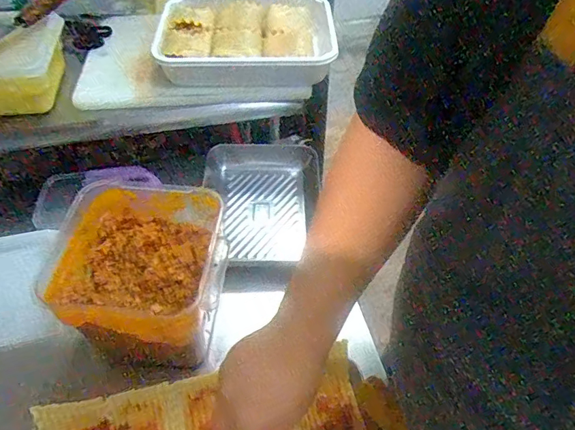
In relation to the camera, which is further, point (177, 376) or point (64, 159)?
point (64, 159)

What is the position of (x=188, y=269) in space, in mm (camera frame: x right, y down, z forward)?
(-118, 65, 537)

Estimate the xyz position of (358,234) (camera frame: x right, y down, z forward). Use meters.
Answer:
(0.065, 0.018, 0.414)

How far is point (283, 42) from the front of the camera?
0.715 m

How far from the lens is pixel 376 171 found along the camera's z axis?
40.7 cm

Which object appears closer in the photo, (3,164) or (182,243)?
(182,243)

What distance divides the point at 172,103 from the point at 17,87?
211mm

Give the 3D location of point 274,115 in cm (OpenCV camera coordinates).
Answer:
(-2.1, -16.6, 74.8)

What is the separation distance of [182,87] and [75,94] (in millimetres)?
160

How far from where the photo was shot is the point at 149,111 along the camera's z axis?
2.303 feet

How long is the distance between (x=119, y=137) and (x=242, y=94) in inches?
8.09

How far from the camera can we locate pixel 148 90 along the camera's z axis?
0.700 m

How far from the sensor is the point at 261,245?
0.699m

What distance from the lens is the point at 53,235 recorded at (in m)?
0.682

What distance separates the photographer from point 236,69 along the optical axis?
2.270ft

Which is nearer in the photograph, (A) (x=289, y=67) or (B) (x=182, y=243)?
(B) (x=182, y=243)

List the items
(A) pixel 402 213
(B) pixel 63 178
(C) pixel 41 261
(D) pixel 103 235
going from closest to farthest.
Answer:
(A) pixel 402 213, (D) pixel 103 235, (C) pixel 41 261, (B) pixel 63 178

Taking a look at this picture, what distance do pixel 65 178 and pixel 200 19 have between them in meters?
0.339

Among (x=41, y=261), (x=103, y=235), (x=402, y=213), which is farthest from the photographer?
(x=41, y=261)

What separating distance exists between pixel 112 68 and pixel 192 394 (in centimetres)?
52.8

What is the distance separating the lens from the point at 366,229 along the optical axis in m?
0.413

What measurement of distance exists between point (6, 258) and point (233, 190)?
35.2 centimetres

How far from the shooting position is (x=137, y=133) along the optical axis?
0.712m
